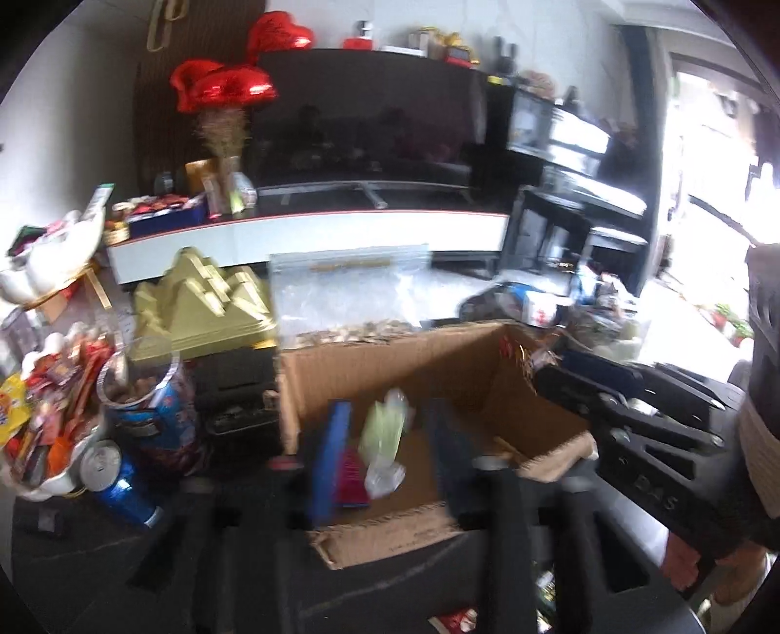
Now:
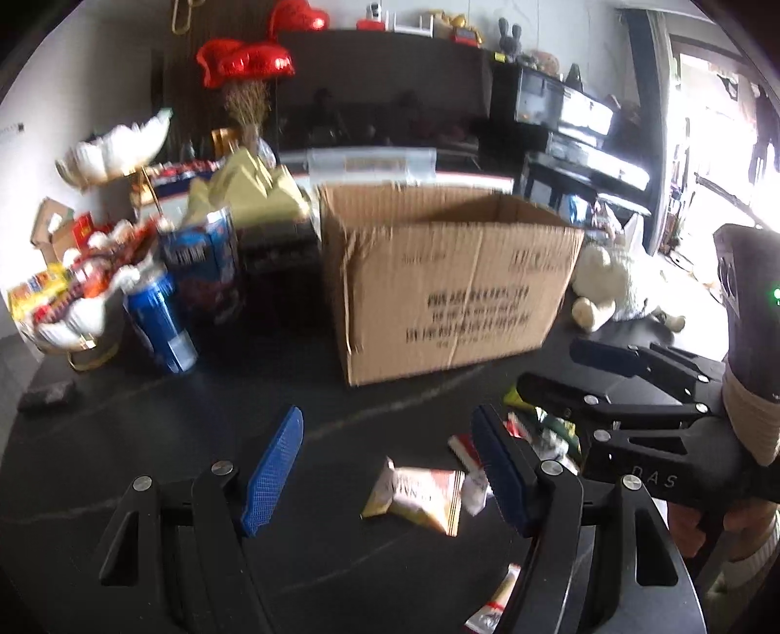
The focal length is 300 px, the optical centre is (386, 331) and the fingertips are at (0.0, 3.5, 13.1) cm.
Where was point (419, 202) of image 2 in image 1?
[407, 357]
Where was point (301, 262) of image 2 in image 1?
[264, 422]
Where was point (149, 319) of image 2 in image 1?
[119, 508]
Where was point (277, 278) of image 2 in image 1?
[243, 436]
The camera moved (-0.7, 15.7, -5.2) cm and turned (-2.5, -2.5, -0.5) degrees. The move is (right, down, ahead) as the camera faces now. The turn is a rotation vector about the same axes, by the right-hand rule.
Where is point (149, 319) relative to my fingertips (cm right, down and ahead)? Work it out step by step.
In image 1: (119, 508)
Lens distortion: too large to triangulate
Estimated depth ≈ 21.3 cm
Right of the camera ≈ -21.8 cm
Down from the camera ≈ -1.1 cm
Offset = (right, down, depth) − fingertips = (-21.8, -1.1, 21.3) − (0.0, 3.5, 13.1) = (-21.8, -4.6, 8.2) cm
Would the fingertips close on that exact spot? no
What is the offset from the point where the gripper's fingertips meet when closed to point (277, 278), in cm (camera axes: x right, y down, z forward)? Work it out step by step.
In image 1: (243, 436)
Lens distortion: too large to triangulate
Estimated depth ≈ 33.6 cm
Right of the camera ≈ -13.0 cm
Down from the camera ≈ -6.3 cm
Offset = (right, down, depth) − fingertips = (-13.0, -6.3, 33.6) − (0.0, 3.5, 13.1) = (-13.0, -9.8, 20.5) cm
Would the fingertips close on that exact spot? no
